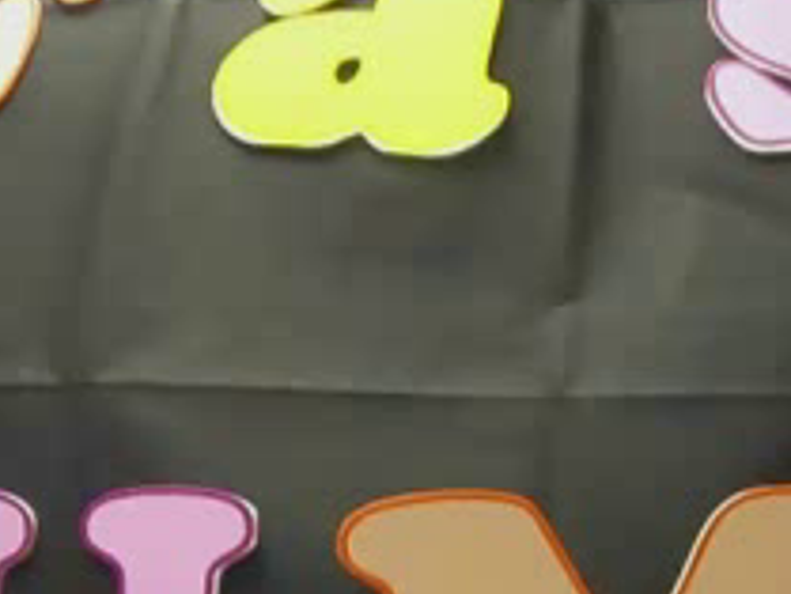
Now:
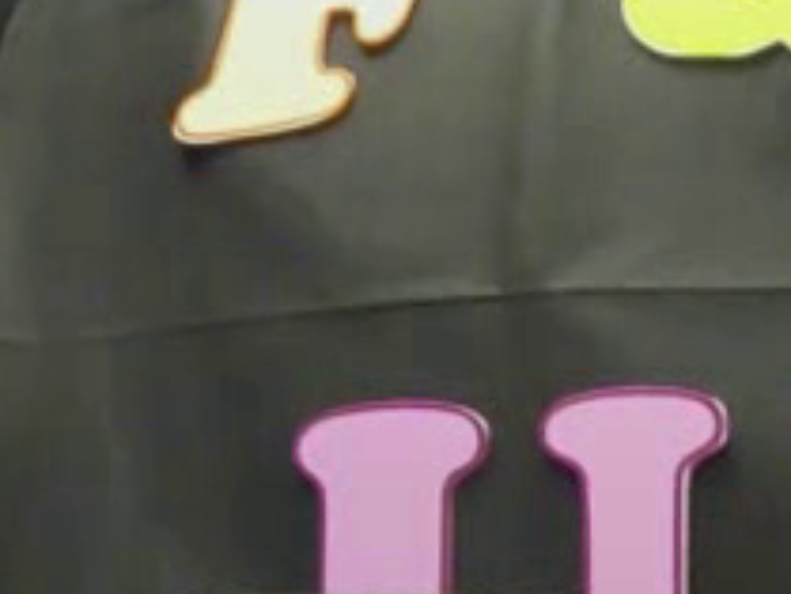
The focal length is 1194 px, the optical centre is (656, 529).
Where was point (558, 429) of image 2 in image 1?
[99, 524]
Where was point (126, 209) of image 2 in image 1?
out of view
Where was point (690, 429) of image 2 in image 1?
[222, 531]
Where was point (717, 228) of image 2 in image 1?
[266, 324]
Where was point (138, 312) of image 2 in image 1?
out of view
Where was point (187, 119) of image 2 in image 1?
out of view
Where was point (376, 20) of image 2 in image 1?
out of view
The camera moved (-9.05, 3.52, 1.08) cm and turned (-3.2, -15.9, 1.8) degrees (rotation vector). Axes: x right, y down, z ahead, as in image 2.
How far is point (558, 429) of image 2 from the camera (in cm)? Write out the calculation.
Match in image 1: (99, 524)
Lens distortion: too large to triangulate
Depth ≈ 77.7 cm
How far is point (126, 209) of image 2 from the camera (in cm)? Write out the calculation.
Match in image 1: out of view, so can't triangulate
Depth ≈ 89.3 cm
